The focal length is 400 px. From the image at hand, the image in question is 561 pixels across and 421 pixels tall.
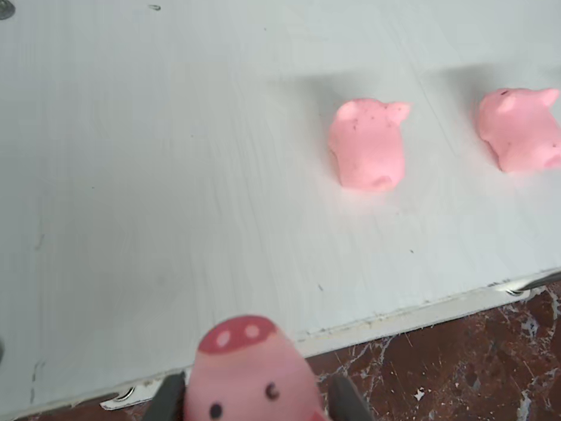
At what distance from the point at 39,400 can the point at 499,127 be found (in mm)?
228

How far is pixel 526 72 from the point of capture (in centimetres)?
24.8

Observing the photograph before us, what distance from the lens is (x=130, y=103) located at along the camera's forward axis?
190 mm

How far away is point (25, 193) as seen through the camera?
0.17m

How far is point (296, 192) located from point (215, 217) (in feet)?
0.13

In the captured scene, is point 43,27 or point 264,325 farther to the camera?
point 43,27

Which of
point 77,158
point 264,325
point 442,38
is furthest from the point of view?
point 442,38

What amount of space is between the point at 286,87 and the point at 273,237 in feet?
0.26

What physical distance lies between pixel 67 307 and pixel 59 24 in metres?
0.14

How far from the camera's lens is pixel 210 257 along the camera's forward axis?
0.17 metres

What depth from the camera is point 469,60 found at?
243 mm

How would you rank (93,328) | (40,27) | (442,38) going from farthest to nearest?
(442,38), (40,27), (93,328)

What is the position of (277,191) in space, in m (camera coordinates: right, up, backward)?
(-0.002, 0.009, -0.187)

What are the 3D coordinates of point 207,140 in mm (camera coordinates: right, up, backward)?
(-35, 32, -190)

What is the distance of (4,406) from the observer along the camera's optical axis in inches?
5.48

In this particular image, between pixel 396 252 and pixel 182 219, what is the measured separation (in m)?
0.10

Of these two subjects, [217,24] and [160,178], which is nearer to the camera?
[160,178]

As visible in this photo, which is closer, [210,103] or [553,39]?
[210,103]

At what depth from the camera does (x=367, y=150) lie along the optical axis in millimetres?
176

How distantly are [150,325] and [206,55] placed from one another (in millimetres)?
130

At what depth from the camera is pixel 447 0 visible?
0.856 feet

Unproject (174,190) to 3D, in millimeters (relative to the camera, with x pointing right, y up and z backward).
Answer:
(-48, 9, -178)

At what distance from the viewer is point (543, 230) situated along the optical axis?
206 millimetres
